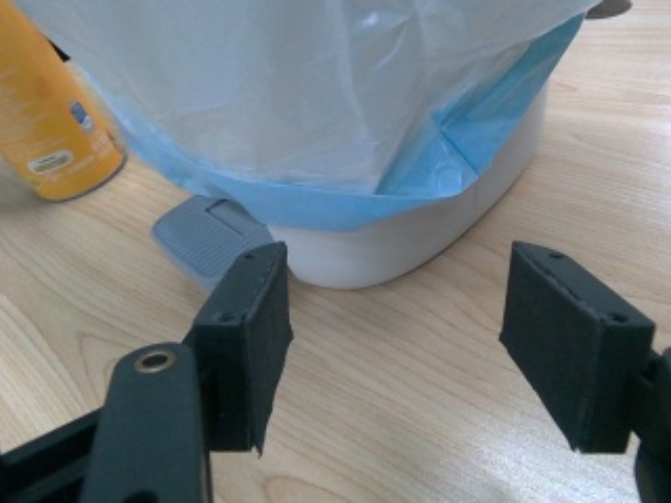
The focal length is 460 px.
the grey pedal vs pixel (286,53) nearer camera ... pixel (286,53)
